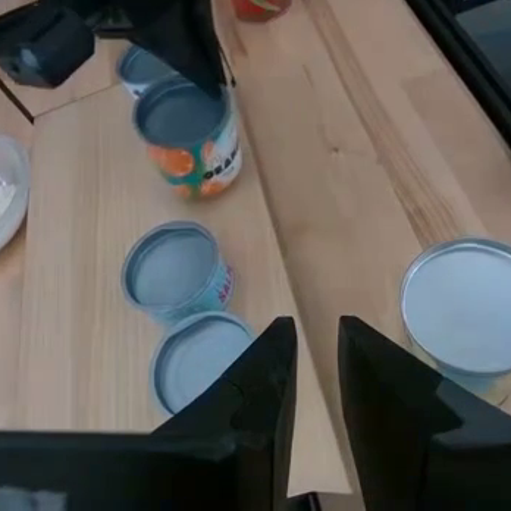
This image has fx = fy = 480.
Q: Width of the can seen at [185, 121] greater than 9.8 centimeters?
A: no
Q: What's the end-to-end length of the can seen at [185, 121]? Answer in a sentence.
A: It's about 8.6 centimeters long.
